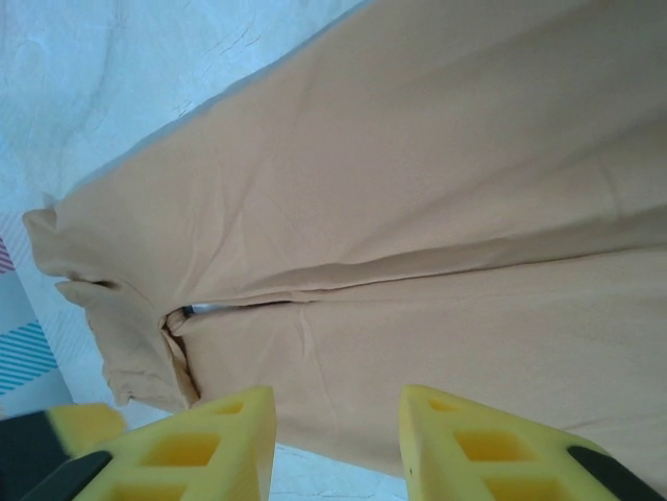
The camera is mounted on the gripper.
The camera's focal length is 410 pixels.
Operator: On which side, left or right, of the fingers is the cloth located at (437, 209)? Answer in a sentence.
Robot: Compared with the jaws, the cloth located at (437, 209) is off to the right.
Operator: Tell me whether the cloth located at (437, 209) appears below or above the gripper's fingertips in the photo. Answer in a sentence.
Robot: In the photo, the cloth located at (437, 209) is above the gripper's fingertips.
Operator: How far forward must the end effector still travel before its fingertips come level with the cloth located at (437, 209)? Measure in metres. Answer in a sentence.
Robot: Along the gripper's pointing direction, the cloth located at (437, 209) lies ahead of the fingertips by 0.084 m.
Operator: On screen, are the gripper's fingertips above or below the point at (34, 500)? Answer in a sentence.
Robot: In the picture, the gripper's fingertips are above the point at (34, 500).
